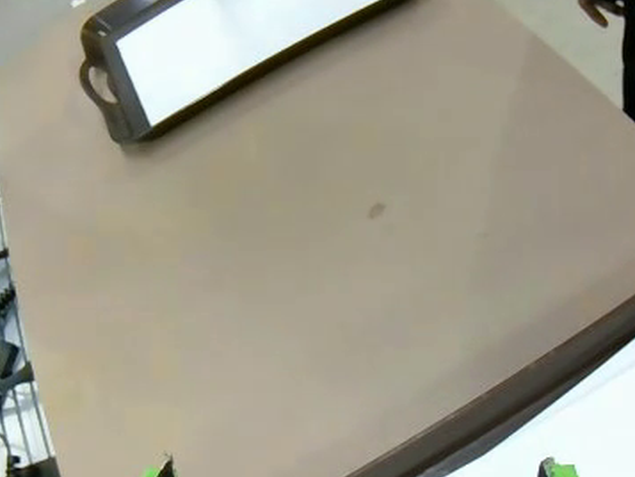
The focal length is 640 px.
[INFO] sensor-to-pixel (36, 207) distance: 27 inches
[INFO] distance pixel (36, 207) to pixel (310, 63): 14 inches
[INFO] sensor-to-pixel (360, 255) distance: 21 inches
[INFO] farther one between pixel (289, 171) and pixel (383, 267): pixel (289, 171)
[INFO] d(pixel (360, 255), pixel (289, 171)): 5 inches
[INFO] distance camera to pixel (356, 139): 24 inches
